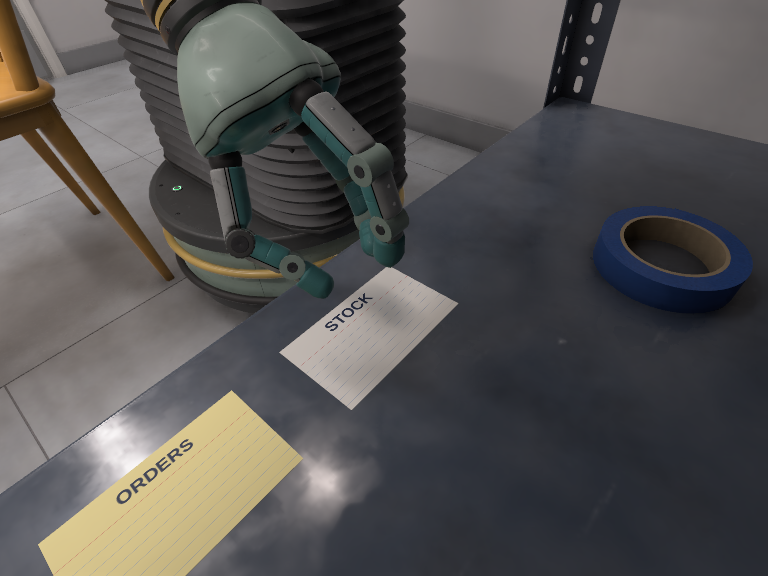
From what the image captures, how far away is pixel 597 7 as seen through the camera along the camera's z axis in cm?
103.9

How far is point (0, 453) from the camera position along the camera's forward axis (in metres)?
0.755

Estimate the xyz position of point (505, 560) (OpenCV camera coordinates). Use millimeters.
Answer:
(63, 141, 225)

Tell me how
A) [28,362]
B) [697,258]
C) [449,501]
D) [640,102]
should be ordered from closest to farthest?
[449,501] < [697,258] < [28,362] < [640,102]

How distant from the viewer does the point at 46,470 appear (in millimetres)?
269

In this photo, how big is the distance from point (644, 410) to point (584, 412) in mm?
39

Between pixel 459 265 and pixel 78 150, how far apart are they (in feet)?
2.573

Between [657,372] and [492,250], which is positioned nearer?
[657,372]

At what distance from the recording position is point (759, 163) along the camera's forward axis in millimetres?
497

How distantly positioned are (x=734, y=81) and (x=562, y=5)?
432mm

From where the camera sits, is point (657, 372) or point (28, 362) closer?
point (657, 372)

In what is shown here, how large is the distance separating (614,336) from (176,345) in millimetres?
853

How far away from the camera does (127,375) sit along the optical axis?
0.864 m

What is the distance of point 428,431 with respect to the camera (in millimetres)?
278

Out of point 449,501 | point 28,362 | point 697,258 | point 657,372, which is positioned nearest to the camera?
point 449,501

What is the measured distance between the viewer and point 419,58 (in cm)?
143.9

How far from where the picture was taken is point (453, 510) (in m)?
0.243

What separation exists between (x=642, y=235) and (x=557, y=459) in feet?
0.818

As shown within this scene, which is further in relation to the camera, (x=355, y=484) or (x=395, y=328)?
(x=395, y=328)

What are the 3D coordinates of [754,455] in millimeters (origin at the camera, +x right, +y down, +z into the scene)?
(221, 100, 259)

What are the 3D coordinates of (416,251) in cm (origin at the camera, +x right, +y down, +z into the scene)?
(3.1, -3.4, 40.7)

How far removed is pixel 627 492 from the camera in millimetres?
246

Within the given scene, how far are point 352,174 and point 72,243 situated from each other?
1275 mm
